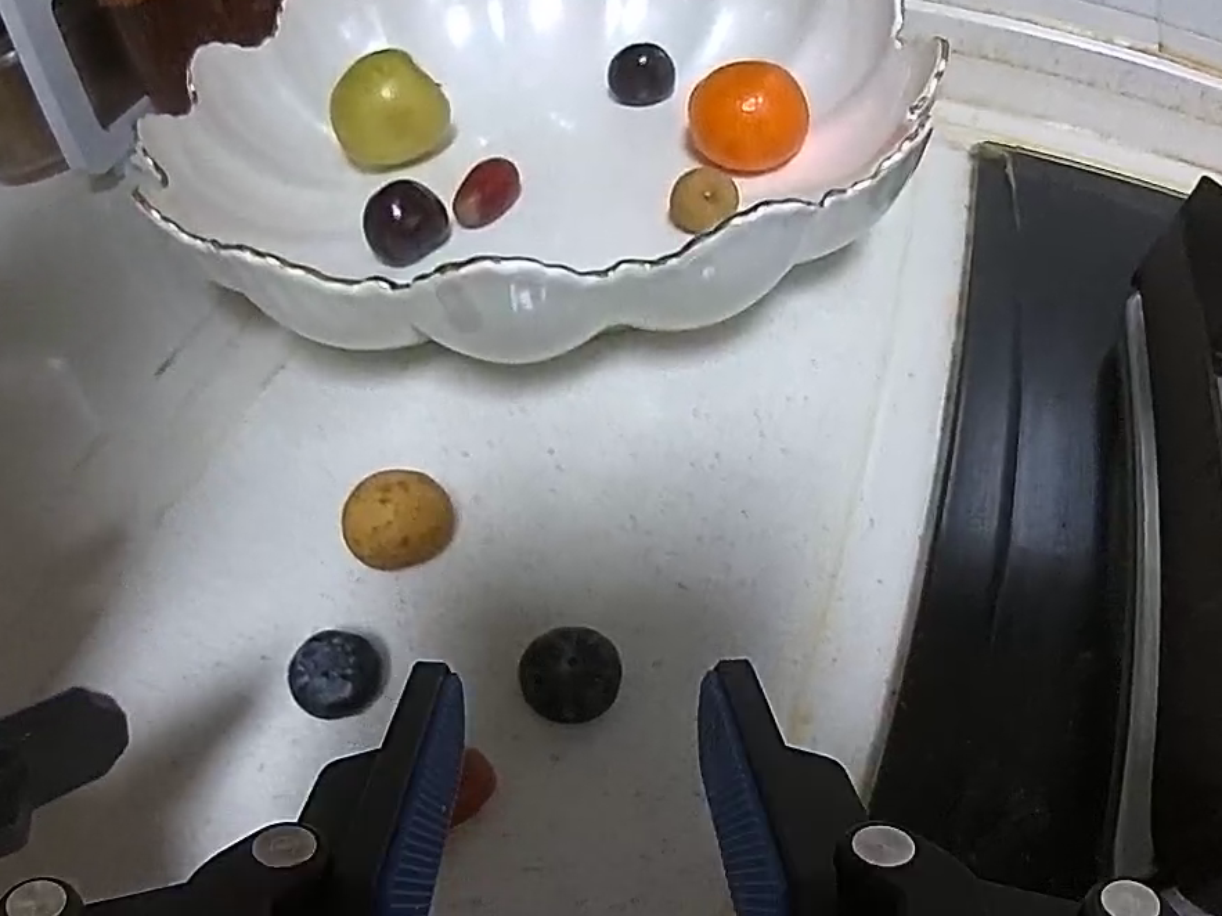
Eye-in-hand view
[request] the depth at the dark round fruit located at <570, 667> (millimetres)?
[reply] ~181 millimetres
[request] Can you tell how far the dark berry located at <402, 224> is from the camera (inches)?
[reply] ~10.8 inches
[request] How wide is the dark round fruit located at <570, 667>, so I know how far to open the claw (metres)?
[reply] ~0.023 metres
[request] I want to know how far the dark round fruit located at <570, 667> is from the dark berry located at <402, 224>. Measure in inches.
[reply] ~6.5 inches
